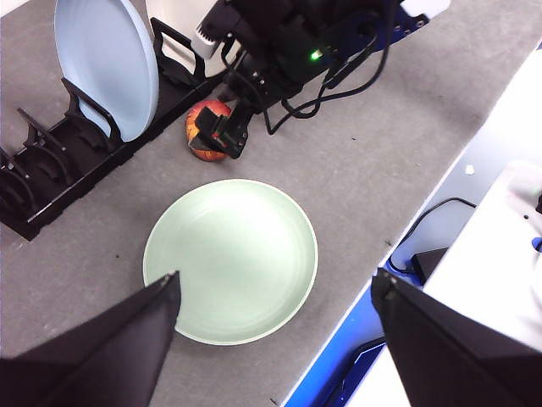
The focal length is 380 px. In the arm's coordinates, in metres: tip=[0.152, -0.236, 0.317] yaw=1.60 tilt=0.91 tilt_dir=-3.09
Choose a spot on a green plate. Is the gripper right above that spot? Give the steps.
Green plate: pixel (230, 260)
Going straight down, the gripper lands at: (288, 389)
Gap right in the picture ≈ -0.067 m
Gap up in the picture ≈ 0.139 m
Picture right, in the arm's axes = (cos(yaw), sin(yaw)) = (cos(1.60), sin(1.60)) = (-0.029, 1.000)
Picture up, in the arm's axes = (-sin(yaw), cos(yaw)) = (-1.000, -0.029)
Move = gap right × picture right + gap up × picture up = -0.067 × (-0.029, 1.000) + 0.139 × (-1.000, -0.029) = (-0.137, -0.071) m
New position = tip + move = (0.152, -0.236) + (-0.137, -0.071) = (0.015, -0.307) m
Length of the move = √((-0.137)² + (-0.071)²) = 0.154 m
Lined up (within 0.02 m)? 0.154 ≥ 0.02, so no
